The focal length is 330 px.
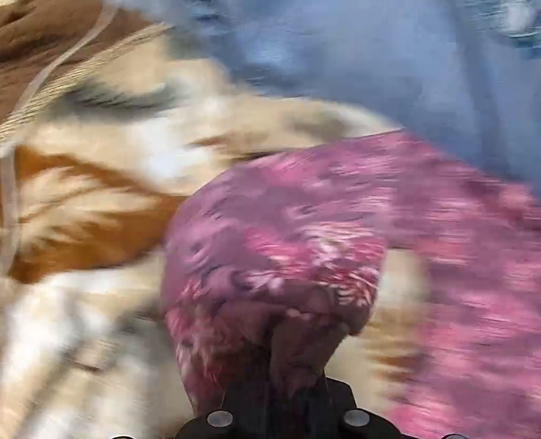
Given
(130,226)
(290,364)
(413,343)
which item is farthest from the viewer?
(413,343)

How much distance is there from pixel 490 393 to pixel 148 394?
0.26m

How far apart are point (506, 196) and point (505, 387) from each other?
0.27 m

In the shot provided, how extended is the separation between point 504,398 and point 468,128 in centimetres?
37.8

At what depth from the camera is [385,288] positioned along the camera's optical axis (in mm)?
249

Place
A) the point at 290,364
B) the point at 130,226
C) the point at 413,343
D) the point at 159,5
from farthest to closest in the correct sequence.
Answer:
1. the point at 159,5
2. the point at 413,343
3. the point at 130,226
4. the point at 290,364

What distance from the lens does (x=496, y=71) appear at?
0.36m

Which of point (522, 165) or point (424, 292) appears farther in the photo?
point (522, 165)

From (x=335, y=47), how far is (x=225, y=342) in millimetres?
431

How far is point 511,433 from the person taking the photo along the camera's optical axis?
175mm

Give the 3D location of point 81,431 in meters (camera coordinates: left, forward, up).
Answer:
(0.108, 0.130, -0.111)

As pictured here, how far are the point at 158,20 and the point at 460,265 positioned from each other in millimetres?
432

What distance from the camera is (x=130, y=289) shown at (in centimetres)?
17.3

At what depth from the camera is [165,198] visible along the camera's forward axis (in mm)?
197

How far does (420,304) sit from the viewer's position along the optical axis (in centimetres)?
24.2

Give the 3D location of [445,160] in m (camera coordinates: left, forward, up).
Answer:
(-0.218, 0.369, 0.082)

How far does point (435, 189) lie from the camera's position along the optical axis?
329mm

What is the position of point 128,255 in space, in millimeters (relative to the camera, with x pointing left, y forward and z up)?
(83, 178, -19)

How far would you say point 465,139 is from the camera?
0.42 metres

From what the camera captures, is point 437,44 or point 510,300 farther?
point 437,44

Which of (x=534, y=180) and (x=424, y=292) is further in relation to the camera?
(x=534, y=180)

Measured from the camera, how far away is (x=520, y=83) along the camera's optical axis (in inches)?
13.92

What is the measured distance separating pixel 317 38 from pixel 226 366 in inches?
17.26
